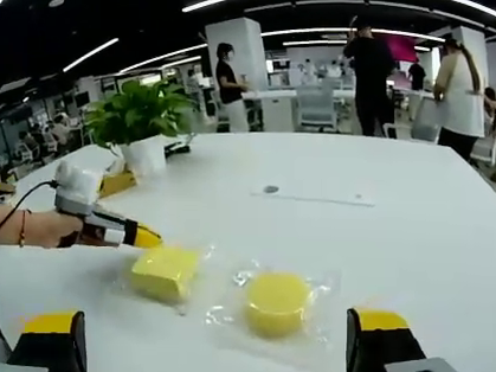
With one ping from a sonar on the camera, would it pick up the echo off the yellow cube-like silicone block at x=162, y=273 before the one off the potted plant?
yes
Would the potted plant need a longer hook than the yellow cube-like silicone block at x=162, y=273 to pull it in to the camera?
yes
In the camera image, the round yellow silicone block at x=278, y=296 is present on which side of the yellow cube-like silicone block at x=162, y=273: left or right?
right
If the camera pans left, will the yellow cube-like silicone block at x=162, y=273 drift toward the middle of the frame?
yes
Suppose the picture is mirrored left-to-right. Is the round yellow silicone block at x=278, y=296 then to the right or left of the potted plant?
left
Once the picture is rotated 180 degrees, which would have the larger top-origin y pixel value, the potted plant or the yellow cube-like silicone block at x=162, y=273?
the potted plant
